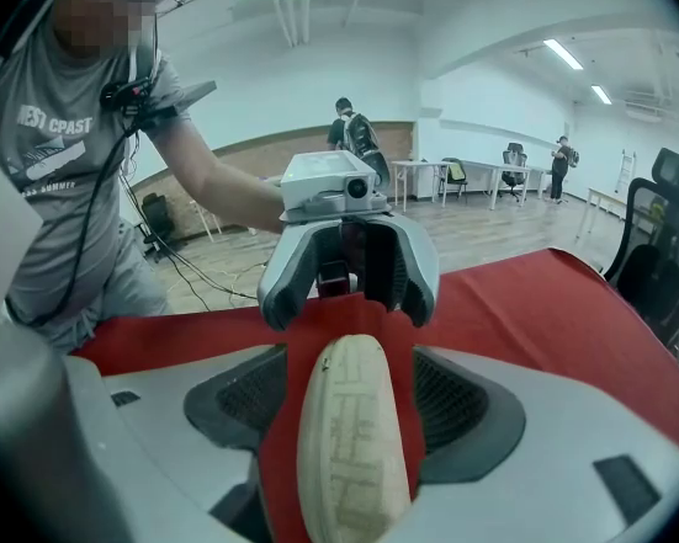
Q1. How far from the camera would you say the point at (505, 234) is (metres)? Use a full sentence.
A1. Measured from the camera, the point at (505, 234) is 2.04 meters away.

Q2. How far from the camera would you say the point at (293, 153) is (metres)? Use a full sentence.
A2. Measured from the camera, the point at (293, 153) is 2.94 meters away.

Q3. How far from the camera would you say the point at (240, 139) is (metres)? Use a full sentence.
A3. Measured from the camera, the point at (240, 139) is 2.58 meters away.

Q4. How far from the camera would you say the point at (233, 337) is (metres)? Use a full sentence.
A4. Measured from the camera, the point at (233, 337) is 0.26 meters away.

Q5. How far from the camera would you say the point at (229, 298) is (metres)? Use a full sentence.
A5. Measured from the camera, the point at (229, 298) is 1.76 meters away.

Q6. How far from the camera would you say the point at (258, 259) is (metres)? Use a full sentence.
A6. Measured from the camera, the point at (258, 259) is 2.34 meters away.

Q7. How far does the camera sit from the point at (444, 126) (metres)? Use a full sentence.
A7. Looking through the camera, the point at (444, 126) is about 2.70 meters away.

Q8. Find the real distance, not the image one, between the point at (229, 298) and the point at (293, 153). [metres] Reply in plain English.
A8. Straight-line distance, the point at (229, 298) to the point at (293, 153): 2.71 meters.

